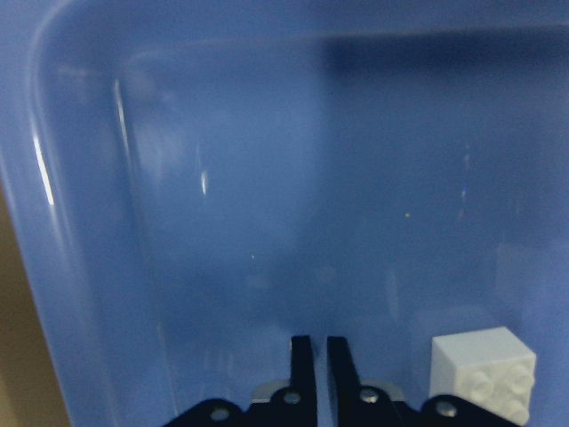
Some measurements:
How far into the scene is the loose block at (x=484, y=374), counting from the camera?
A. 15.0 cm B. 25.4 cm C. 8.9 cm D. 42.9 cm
A.
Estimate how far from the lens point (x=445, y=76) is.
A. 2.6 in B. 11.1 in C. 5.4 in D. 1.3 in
C.
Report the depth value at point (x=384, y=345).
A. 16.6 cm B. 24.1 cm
A.
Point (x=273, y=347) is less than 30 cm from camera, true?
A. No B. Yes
B.
